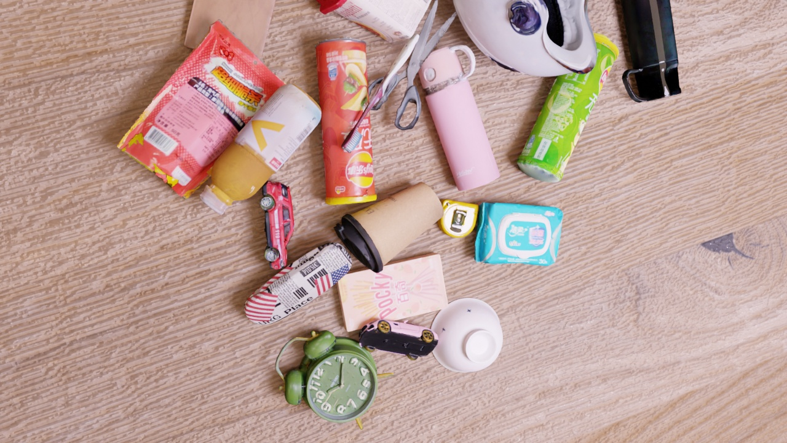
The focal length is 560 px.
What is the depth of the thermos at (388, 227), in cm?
79.0
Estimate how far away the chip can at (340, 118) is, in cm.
76.7
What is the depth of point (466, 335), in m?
0.812
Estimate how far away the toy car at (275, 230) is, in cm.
76.7
